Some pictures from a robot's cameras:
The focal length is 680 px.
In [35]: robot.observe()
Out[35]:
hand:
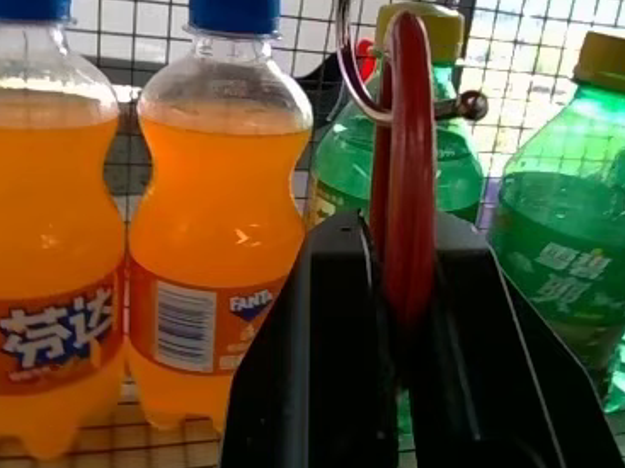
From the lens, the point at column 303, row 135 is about 9.2 inches away.
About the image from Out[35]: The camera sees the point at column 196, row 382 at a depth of 9.6 inches.
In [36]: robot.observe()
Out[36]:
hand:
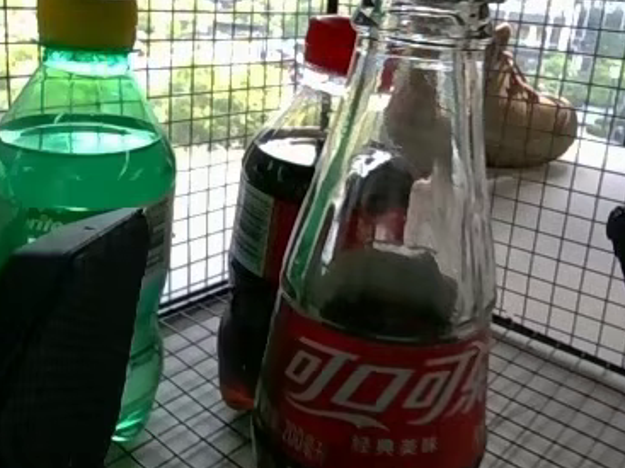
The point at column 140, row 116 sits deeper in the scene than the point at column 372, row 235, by 3.2 inches.
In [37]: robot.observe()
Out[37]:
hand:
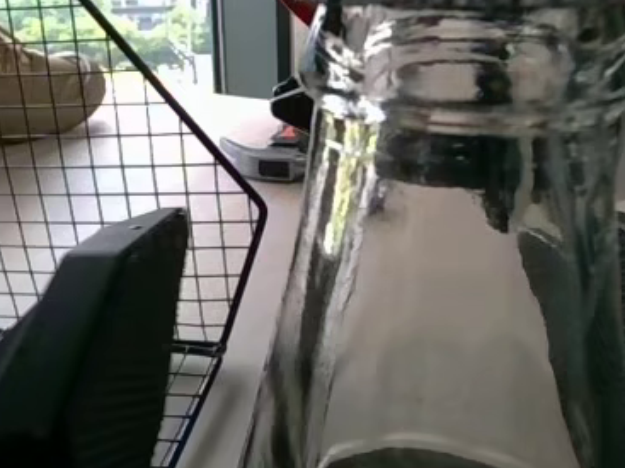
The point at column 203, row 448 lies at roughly 9.6 inches from the camera.
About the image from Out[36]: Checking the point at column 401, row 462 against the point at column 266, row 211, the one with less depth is the point at column 401, row 462.
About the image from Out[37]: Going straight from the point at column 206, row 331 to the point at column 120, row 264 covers 9.1 inches.
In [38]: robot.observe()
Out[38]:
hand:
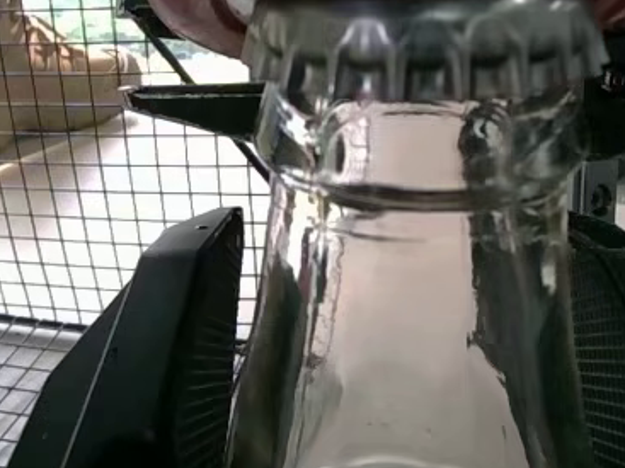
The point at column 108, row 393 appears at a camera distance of 2.6 inches.
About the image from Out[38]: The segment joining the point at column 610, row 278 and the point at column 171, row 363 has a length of 1.9 inches.
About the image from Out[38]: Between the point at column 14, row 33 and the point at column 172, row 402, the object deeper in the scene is the point at column 14, row 33.
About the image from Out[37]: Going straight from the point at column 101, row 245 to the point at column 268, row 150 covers 16.4 inches.
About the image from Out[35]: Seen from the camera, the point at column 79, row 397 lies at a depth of 9.3 inches.
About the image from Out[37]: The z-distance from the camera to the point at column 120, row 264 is 3.0 inches.
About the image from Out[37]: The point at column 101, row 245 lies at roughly 3.2 inches from the camera.
